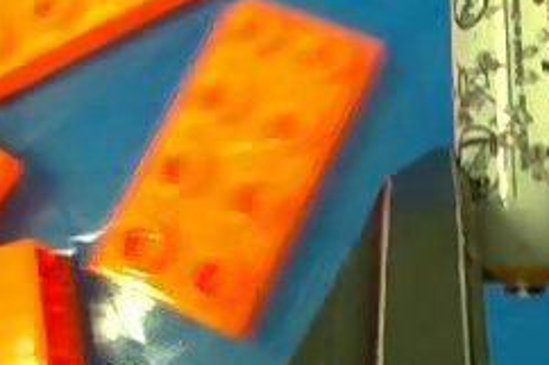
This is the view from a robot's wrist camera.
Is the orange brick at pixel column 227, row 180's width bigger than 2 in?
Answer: No
